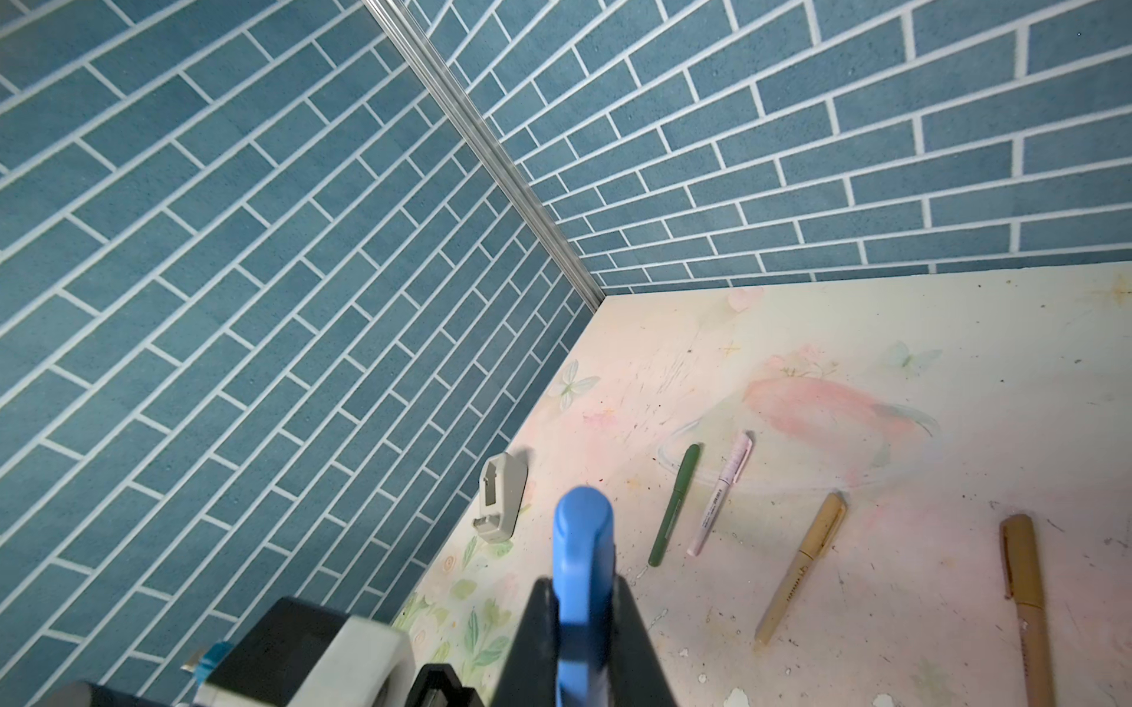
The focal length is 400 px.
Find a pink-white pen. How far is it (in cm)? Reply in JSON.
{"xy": [729, 477], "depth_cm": 43.3}
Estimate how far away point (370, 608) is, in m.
0.655
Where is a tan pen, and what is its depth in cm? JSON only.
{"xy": [819, 534], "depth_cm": 35.1}
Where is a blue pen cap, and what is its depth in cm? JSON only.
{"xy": [583, 514], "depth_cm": 8.0}
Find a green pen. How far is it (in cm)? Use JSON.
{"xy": [685, 472], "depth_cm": 47.0}
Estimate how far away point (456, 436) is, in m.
0.724
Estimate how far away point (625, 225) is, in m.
0.681
